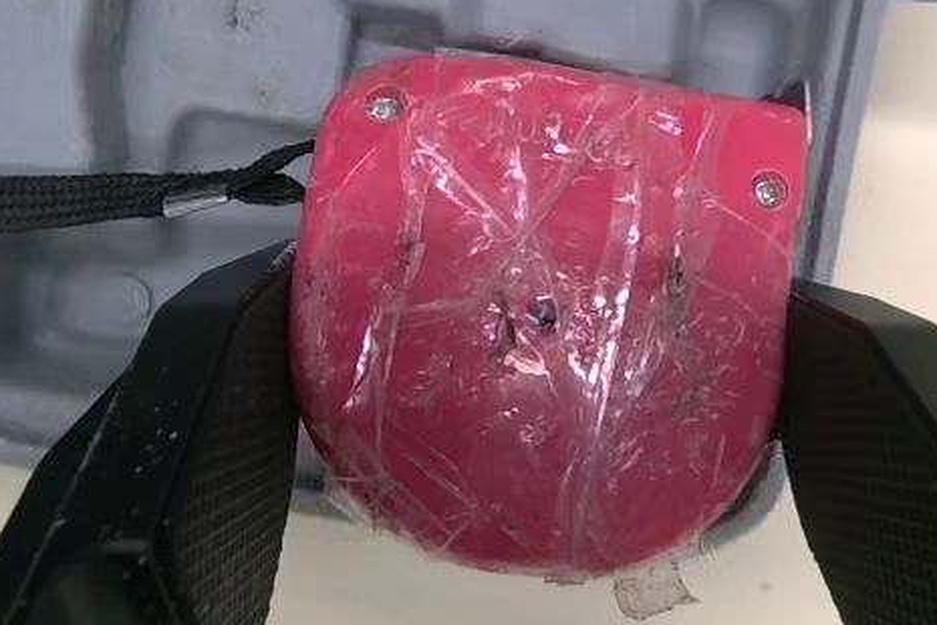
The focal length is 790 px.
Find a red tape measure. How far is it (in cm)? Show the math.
Position in the image: (539, 361)
Edges: (502, 570), (573, 69)
Apparent span = √((573 − 502)² + (570 − 69)²) = 506 px
True span ≈ 5.6 cm
Distance = focal length × true span ÷ apparent span = 790 × 5.6 ÷ 506 = 8.7 cm
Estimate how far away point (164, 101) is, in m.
0.11
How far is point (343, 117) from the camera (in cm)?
9.0
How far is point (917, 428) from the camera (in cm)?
6.6
